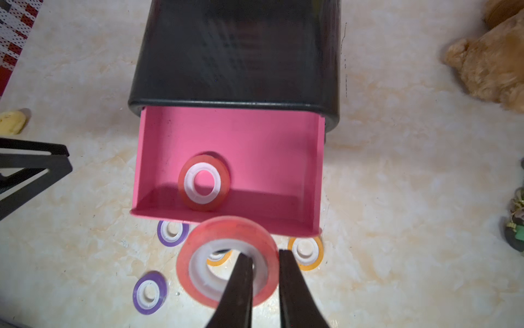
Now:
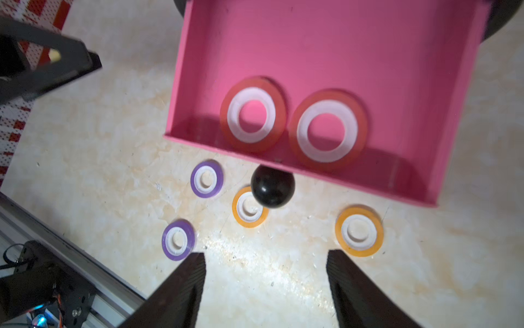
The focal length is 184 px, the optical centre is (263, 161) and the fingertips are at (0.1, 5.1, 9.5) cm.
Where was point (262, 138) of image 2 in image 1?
[213, 199]
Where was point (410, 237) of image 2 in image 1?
[342, 245]
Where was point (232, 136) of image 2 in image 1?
[190, 200]
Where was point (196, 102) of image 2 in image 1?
[156, 176]
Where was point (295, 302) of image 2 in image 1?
[265, 324]
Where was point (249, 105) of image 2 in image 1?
[200, 174]
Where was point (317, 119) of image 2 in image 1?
[250, 179]
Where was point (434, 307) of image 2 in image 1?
[366, 297]
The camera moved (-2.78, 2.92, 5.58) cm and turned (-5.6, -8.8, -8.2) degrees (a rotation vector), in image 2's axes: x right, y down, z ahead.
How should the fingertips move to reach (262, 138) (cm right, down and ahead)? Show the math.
In image 1: (213, 199)
Lens distortion: small, but non-square pixels can throw off triangulation
Depth ≈ 14.9 cm
Right of the camera ≈ -0.1 cm
Down from the camera ≈ -1.7 cm
Offset = (right, down, depth) − fingertips = (-0.1, -1.7, 14.9) − (0.1, 5.1, 9.5) = (-0.2, -6.8, 5.4) cm
Between the fingers? no
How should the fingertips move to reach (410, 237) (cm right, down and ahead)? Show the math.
In image 1: (342, 245)
Lens distortion: small
Corrected for the turn = (342, 245) rotated by (5.6, 8.8, 8.2) degrees = (361, 242)
Disparity in x = 361 − 410 = -49 px
Pixels from centre = 361 − 263 = 98 px
Depth = (focal length × move right − pixels from centre × move ahead) / disparity = (184 × (-2.78) − 98 × 5.58) / (-49) = (-511.52 − 546.84) / (-49) = -1058.36 / (-49) = 21.6 cm
Right of the camera ≈ 17.3 cm
Down from the camera ≈ 8.3 cm
Offset = (right, down, depth) − fingertips = (17.3, 8.3, 21.6) − (0.1, 5.1, 9.5) = (17.2, 3.2, 12.1) cm
Between the fingers? no
